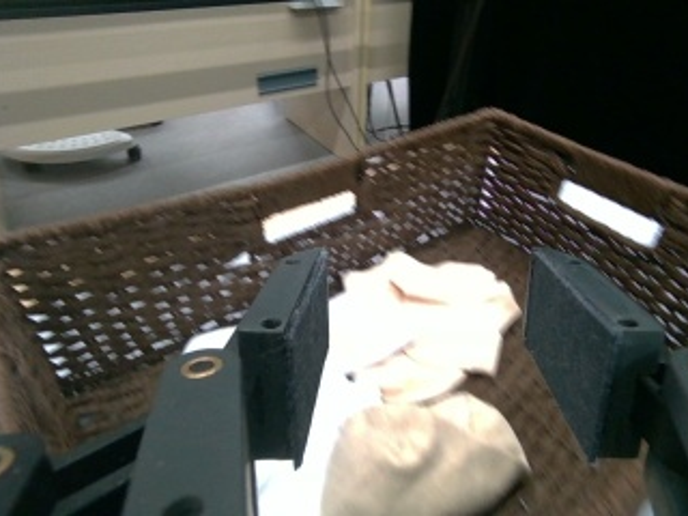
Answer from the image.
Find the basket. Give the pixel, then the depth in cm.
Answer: x=615, y=216, 34.8 cm
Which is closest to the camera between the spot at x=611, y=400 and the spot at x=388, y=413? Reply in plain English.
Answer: Depth-wise, of the spot at x=611, y=400 and the spot at x=388, y=413, the nearer is the spot at x=611, y=400.
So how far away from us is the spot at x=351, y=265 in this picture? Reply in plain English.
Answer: The spot at x=351, y=265 appears at a camera distance of 39.3 cm.
